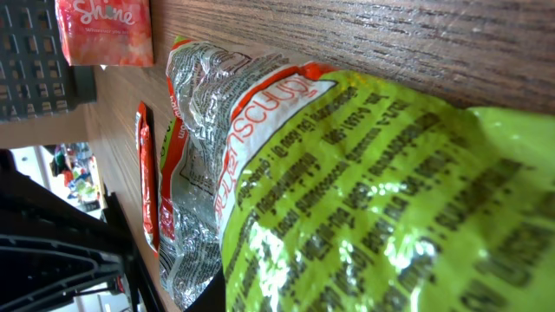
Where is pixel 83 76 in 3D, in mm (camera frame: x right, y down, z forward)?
(-324, -133, 473)

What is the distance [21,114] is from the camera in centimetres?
44.0

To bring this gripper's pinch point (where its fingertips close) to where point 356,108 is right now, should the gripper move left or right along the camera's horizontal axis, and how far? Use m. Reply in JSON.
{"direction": "right", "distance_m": 0.017}

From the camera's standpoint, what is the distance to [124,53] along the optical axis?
18.8 cm

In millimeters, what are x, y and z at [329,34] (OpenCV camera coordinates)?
(15, -33, 78)

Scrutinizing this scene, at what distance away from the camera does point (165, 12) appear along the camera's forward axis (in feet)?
0.558

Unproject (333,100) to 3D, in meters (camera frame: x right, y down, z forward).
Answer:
(0.013, -0.012, 0.062)

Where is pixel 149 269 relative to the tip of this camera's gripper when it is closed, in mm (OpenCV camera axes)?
(-169, 121, 283)

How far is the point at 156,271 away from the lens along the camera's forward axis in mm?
342

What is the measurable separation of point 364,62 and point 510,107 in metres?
0.032

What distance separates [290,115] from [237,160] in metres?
0.016

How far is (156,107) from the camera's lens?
0.219 metres

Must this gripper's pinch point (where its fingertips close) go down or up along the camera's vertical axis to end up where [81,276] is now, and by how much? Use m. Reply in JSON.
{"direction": "down", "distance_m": 0.026}

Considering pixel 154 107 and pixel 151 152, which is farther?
pixel 151 152

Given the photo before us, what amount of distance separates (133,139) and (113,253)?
0.665 ft

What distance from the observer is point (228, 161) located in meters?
0.067

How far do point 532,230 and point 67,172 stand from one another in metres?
1.902

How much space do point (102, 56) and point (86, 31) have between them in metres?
0.016

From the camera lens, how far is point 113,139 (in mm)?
433

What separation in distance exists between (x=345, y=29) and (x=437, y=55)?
0.99 inches

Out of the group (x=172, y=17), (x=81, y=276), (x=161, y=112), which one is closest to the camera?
(x=81, y=276)

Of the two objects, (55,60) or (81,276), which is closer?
(81,276)

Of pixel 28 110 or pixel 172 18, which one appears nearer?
pixel 172 18

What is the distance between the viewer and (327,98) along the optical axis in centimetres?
6.3

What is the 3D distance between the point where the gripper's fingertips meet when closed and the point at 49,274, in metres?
0.128

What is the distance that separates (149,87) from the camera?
8.91 inches

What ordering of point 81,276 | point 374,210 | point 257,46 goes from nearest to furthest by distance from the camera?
point 374,210 → point 257,46 → point 81,276
